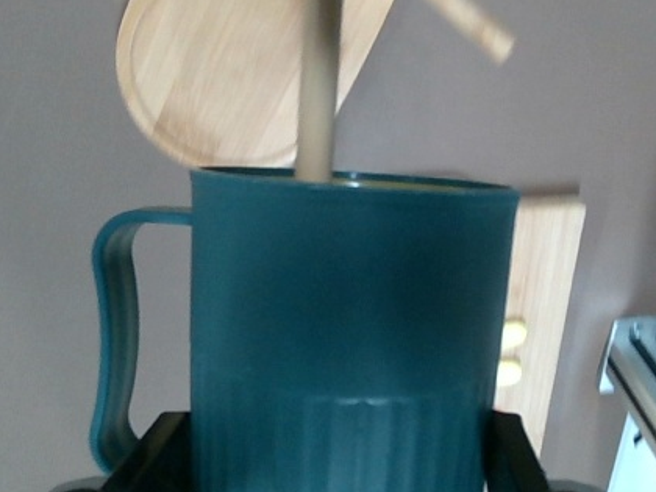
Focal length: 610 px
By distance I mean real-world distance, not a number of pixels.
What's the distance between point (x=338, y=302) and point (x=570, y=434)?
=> 54 cm
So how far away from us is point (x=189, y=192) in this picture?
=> 43 cm
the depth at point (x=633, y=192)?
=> 43 cm
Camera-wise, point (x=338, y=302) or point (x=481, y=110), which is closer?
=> point (x=338, y=302)
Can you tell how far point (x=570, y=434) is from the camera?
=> 56 cm
